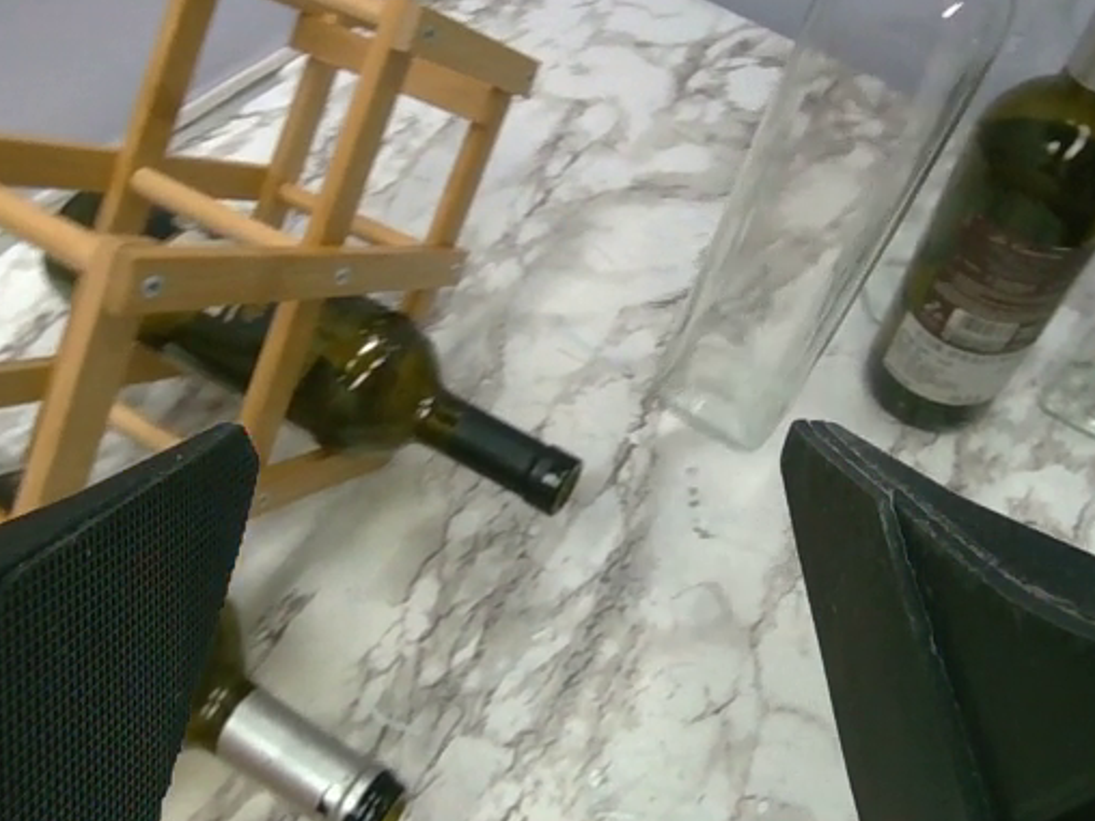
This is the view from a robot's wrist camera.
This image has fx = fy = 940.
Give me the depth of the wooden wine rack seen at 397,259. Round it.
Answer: 42 cm
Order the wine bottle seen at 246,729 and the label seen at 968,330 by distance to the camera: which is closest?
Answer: the wine bottle
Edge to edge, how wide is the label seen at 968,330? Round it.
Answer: 6 cm
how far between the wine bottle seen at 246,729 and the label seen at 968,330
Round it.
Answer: 36 cm
